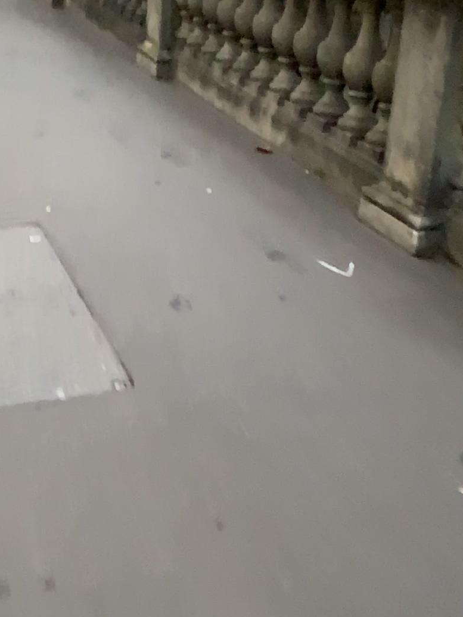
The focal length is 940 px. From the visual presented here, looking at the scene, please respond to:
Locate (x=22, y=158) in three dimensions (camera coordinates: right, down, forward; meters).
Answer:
(-1.00, -0.72, 4.47)

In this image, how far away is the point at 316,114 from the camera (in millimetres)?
4649

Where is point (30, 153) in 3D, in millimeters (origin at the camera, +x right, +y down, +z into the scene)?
(-974, -751, 4531)

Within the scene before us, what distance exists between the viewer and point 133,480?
2.27 m

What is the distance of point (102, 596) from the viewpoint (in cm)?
190

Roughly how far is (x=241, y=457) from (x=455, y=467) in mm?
535

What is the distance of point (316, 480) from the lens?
91.2 inches

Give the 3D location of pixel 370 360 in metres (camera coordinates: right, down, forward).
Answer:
(0.42, 0.15, 2.88)

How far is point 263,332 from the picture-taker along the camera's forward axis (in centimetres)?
300

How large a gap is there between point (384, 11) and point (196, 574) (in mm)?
2765

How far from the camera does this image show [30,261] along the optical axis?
3.44 m

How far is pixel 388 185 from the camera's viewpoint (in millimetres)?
3914

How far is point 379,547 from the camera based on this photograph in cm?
211

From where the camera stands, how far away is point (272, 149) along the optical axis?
4.77 meters
